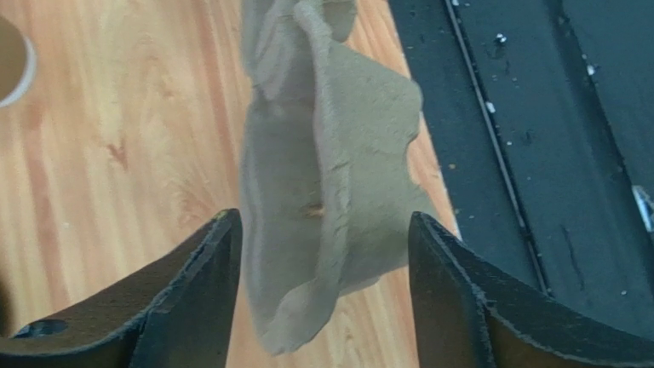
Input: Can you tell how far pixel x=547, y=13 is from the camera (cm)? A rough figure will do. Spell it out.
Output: thirty-three centimetres
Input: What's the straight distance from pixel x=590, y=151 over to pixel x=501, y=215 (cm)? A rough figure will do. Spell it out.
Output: six centimetres
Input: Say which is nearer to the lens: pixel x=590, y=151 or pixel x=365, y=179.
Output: pixel x=365, y=179
